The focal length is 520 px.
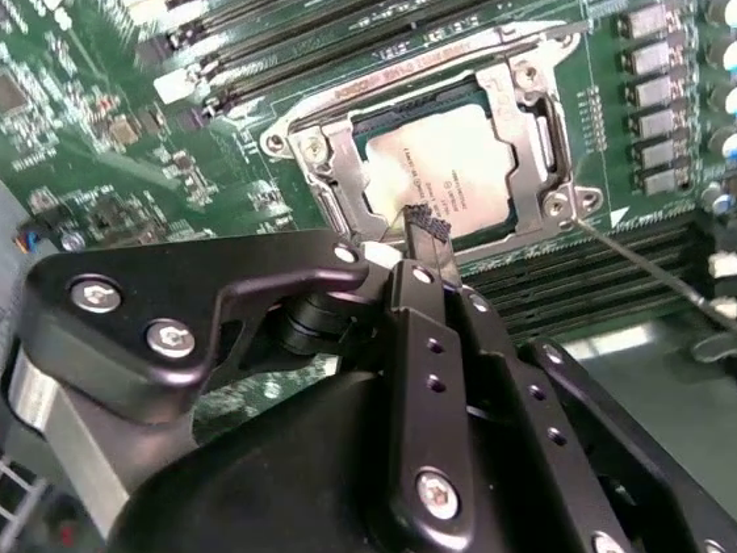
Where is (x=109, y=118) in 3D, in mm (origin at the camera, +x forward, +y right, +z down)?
(167, -83, -51)

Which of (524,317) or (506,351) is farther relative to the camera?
(524,317)

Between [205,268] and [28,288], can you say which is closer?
[28,288]

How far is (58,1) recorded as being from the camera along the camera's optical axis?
148 mm

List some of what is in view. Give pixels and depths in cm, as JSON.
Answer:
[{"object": "cpu cover", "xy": [534, 130], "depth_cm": 15.8}, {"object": "thin metal lever rod", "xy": [665, 276], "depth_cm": 19.0}]

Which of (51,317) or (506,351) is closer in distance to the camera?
(51,317)

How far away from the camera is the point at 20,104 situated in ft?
0.541

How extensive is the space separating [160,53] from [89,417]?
10.5 cm

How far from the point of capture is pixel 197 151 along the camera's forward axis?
0.566ft

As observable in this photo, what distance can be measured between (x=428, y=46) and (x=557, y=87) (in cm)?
4.2

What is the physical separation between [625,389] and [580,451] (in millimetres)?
125

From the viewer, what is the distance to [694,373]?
0.618 ft

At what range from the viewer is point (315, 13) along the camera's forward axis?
5.71 inches

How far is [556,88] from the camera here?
155 mm

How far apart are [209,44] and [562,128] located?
0.107m

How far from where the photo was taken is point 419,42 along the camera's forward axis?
150 mm

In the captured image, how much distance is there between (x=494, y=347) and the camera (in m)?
0.111

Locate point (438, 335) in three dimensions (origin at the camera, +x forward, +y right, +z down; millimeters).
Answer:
(100, 13, 11)
